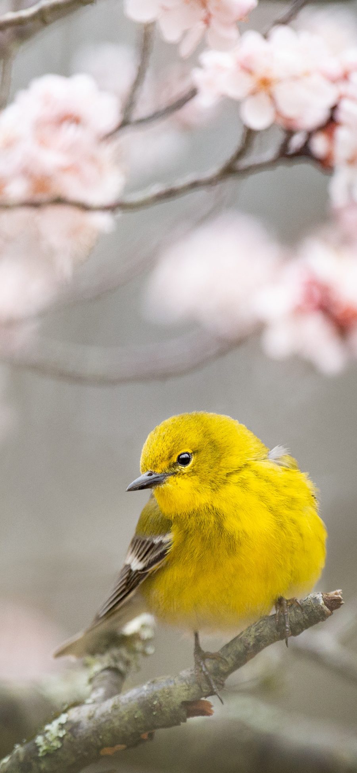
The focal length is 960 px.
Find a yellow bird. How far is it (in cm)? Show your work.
Position in the image: (215, 532)
Edge pixels: (80, 655), (277, 447)
Size in pixels = √((277 - 80)² + (655 - 447)²) = 286 px
Physical size ≈ 7.6 cm
Distance = focal length · physical size / size in pixels = 960 · 7.6 / 286 = 25.5 cm
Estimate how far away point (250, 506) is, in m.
0.251
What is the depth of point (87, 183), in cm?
29.9
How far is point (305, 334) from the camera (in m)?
0.346
